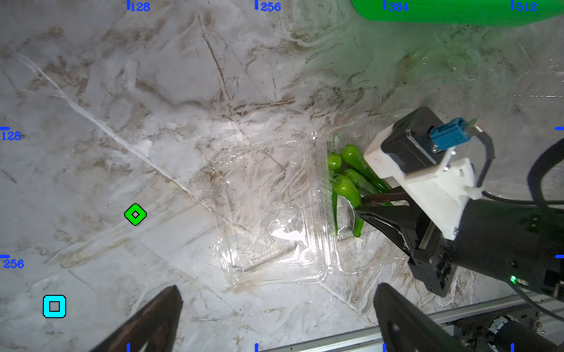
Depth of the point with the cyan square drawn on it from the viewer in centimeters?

~22.5 cm

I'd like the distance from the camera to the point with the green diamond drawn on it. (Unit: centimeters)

~23.1 cm

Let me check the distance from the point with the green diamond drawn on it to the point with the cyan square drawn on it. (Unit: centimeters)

~13.2 cm

